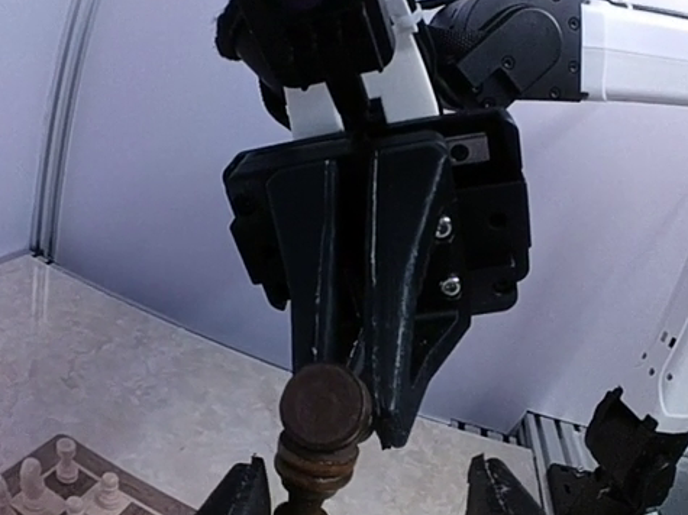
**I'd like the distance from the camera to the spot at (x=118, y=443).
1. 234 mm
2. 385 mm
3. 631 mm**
2

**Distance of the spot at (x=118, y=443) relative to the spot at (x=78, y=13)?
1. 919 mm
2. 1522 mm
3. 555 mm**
3

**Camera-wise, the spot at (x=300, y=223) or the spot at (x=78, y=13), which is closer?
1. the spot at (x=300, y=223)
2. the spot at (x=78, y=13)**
1

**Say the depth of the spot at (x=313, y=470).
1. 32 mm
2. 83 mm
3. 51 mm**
2

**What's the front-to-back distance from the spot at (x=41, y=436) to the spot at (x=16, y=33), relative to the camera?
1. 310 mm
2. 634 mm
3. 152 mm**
3

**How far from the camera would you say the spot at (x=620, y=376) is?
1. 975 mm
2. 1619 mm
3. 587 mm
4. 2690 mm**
3

